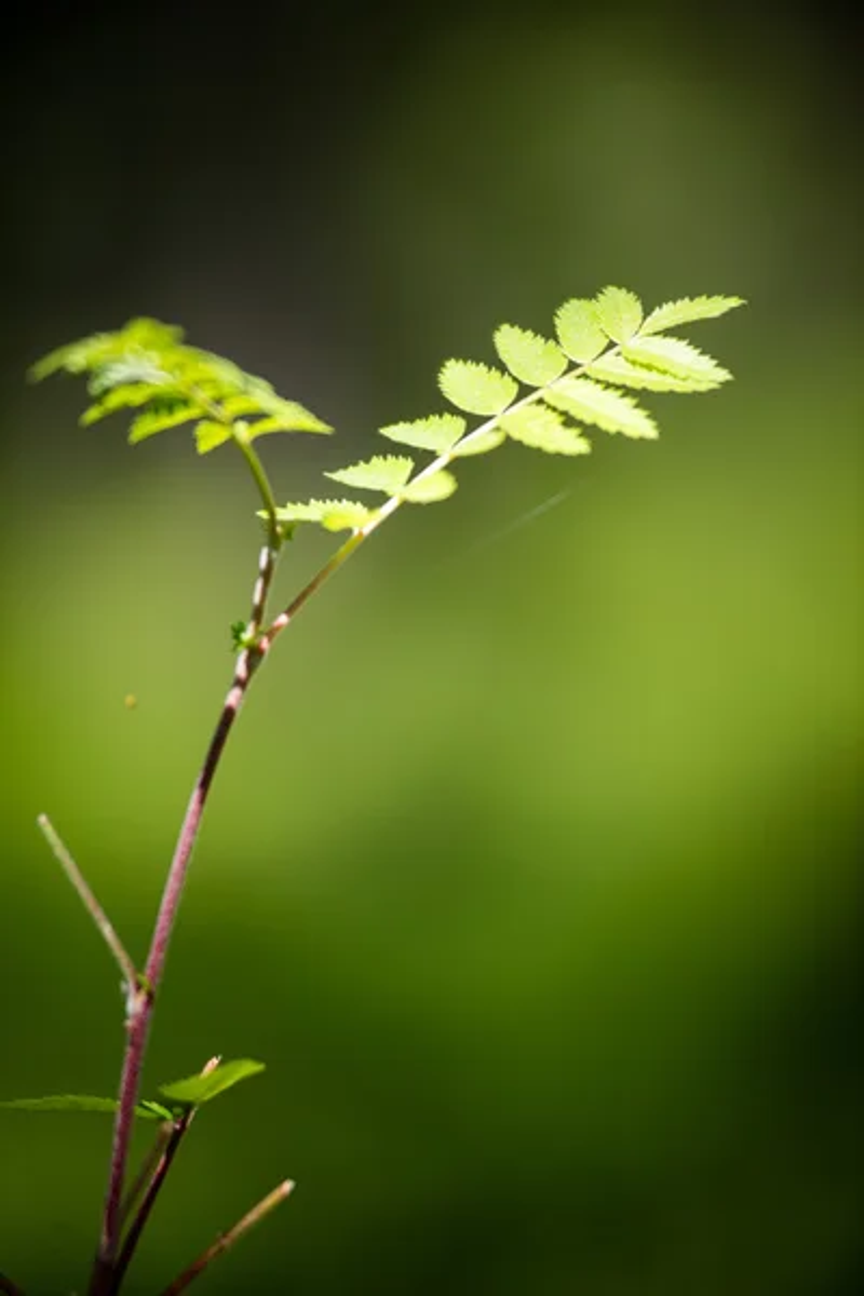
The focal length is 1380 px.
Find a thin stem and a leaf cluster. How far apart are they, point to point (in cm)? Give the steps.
Thin stem: pixel (156, 1184), depth ~ 24.3 cm
Leaf cluster: pixel (536, 413), depth ~ 28.9 cm
Gap across the image ~ 16.0 cm
Depth gap = 28.9 - 24.3 = 4.6 cm
Distance = sqrt(gap across the image**2 + depth gap**2) = sqrt(16.0**2 + 4.6**2) = 16.6 cm
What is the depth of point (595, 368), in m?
0.297
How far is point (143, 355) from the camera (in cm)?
24.6
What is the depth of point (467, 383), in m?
0.304
